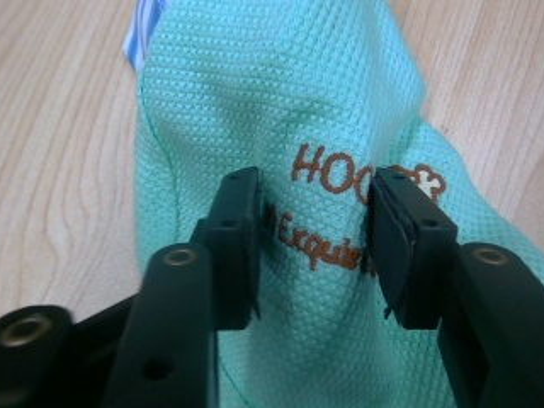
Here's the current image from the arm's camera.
Q: In this picture, how far from the camera is pixel column 276, row 276?
A: 91 millimeters.
Q: What's the range from the camera to pixel column 283, row 347?
A: 91 millimeters.
Q: Depth estimate for pixel column 371, row 24, please.
A: 103 millimeters.
Q: Which one is closer to the lens, pixel column 476, row 155 or pixel column 250, row 46, in this image?
A: Pixel column 250, row 46.
Q: Give me the range from the camera to pixel column 408, row 62.
A: 115 millimeters.
Q: Let me know the depth of pixel column 373, row 138.
A: 93 millimeters.
Q: Give the 3D distance separating pixel column 373, row 138 and pixel column 283, row 347.
A: 57 millimeters.
